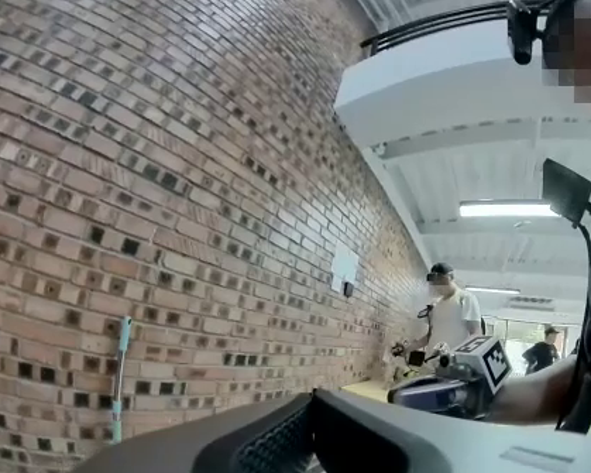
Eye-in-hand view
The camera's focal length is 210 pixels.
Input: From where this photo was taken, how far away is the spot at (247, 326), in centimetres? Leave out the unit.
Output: 80.4
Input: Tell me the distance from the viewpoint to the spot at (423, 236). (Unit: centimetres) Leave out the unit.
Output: 307.6
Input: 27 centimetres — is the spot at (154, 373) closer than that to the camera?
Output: no
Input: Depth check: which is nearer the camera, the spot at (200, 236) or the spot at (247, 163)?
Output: spot at (200, 236)
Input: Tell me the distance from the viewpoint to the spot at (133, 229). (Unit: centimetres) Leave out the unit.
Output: 57.3
